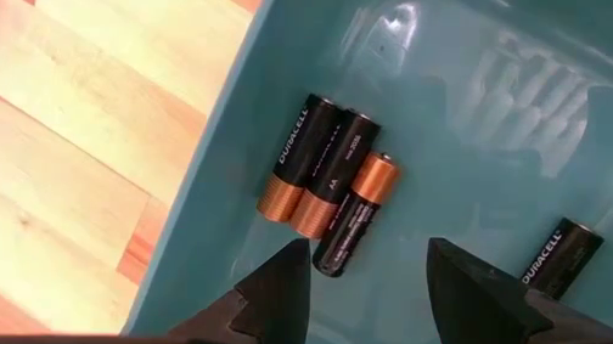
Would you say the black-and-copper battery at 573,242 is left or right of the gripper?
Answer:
Right
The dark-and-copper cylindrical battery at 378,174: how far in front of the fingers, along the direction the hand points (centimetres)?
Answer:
3.7 cm
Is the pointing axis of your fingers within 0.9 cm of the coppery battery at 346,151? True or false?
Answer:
False
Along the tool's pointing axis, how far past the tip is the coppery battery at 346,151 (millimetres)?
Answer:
40 mm
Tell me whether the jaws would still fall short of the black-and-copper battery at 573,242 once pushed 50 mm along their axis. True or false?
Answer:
False
